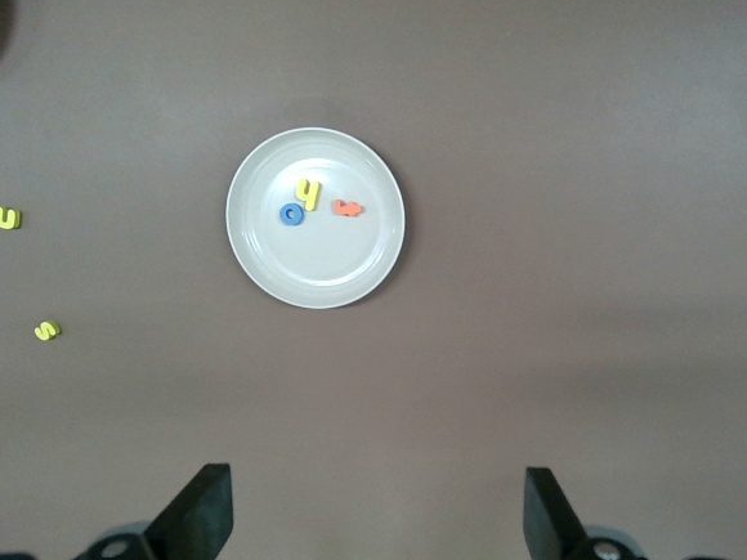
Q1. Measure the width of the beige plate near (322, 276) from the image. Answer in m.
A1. 0.201 m

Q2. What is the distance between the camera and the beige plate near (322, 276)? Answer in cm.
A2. 58.2 cm

